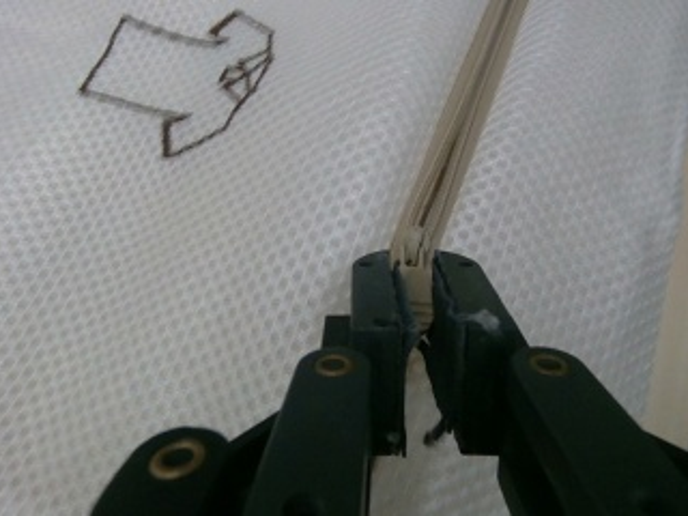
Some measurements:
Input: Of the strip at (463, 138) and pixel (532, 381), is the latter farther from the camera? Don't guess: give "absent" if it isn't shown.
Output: no
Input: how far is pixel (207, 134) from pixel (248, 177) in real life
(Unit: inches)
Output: 0.9
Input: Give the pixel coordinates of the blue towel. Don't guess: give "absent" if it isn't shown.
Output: absent
